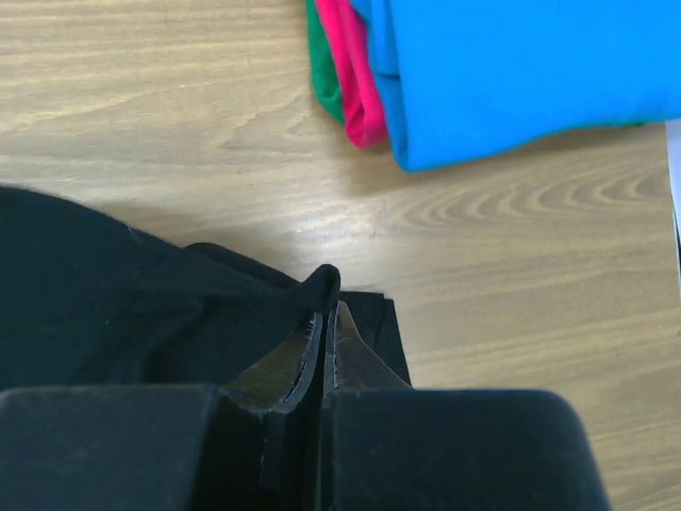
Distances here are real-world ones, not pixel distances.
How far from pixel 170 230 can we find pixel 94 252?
0.04 meters

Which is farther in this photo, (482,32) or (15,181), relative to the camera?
(15,181)

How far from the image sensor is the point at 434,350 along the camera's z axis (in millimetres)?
273

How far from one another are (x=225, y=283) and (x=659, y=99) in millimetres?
251

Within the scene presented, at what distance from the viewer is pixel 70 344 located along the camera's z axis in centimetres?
23.6

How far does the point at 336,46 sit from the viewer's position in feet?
0.72

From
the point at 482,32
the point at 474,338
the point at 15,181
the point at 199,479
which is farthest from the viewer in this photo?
the point at 474,338

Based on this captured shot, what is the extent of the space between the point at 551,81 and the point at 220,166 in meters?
0.18

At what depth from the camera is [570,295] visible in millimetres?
289

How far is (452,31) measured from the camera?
0.17m

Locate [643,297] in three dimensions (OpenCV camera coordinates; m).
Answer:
(0.216, 0.028, 0.299)

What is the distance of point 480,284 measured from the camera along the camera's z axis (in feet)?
0.91

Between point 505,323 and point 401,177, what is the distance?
4.72 inches

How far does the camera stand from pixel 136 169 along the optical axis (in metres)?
0.24

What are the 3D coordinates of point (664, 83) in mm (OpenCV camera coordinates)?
(166, -90, 215)

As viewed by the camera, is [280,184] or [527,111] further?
[280,184]

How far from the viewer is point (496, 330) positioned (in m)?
0.28
